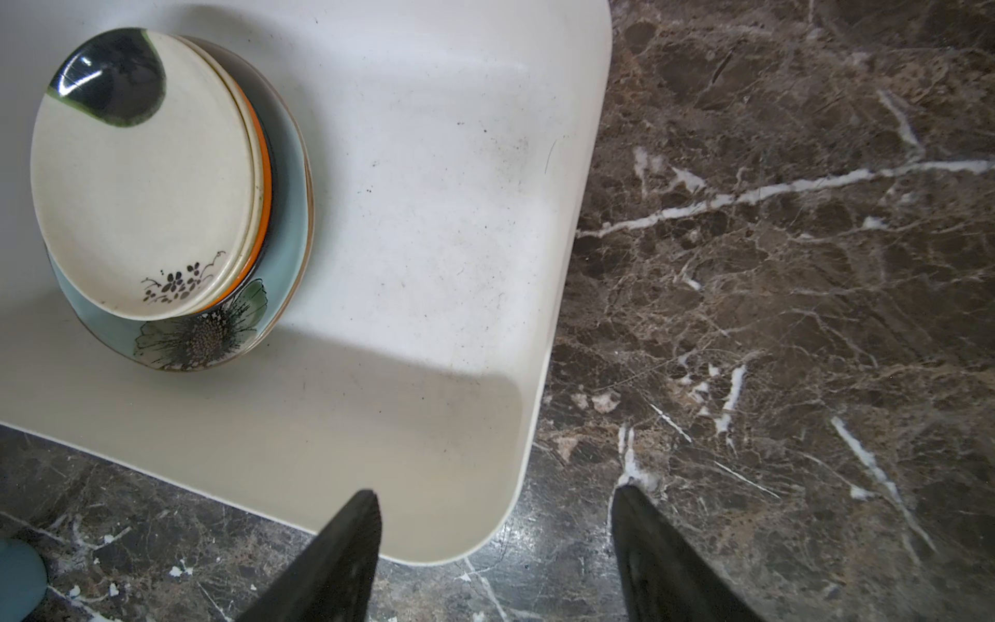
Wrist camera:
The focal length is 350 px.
What lateral correction lines the TCP up with the teal plate near <192, 342> in cm? Roughly is fine. Answer in JSON. Positive means left.
Answer:
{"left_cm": 20}
What's the camera's distance to the teal plate near <192, 342> in cm? Roughly is fine. Answer in JSON.
Answer:
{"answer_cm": 23}
